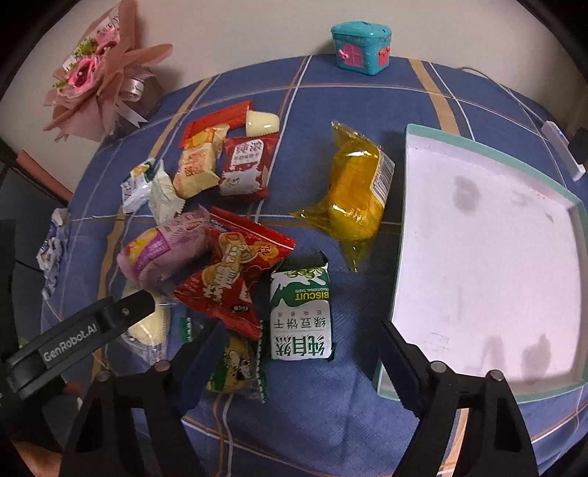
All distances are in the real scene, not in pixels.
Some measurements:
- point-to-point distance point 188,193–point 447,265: 0.243 meters
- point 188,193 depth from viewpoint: 0.202 meters
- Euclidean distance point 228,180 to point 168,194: 0.064 meters
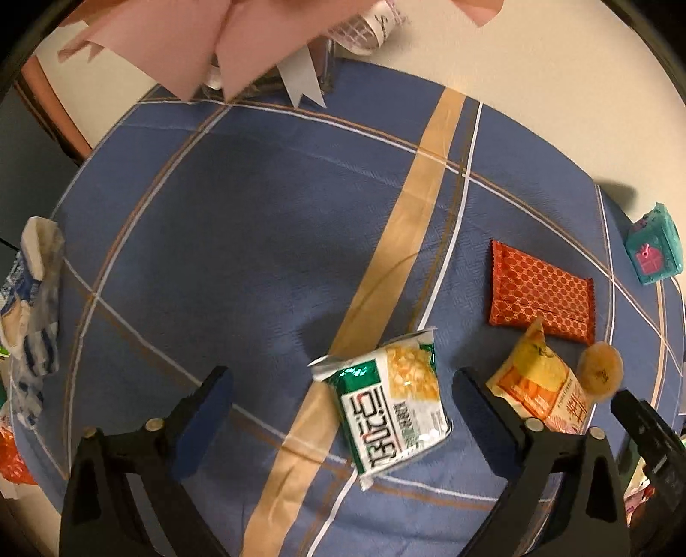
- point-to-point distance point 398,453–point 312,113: 0.262 meters
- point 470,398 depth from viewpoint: 0.089 meters
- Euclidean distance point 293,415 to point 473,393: 0.097 meters
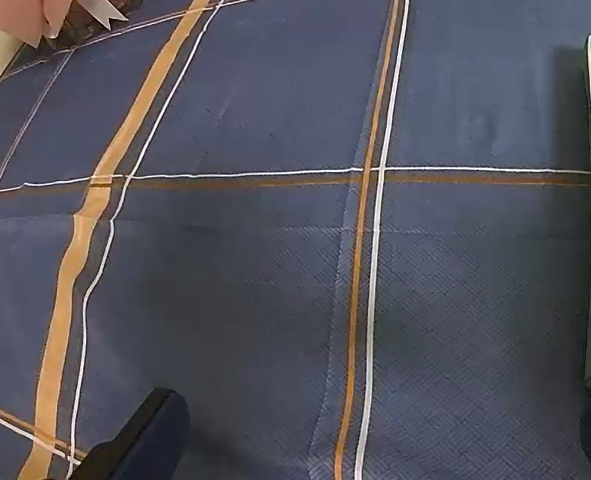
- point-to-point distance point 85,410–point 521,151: 0.328 meters
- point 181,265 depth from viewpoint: 0.300 meters
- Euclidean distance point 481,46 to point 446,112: 0.074 meters
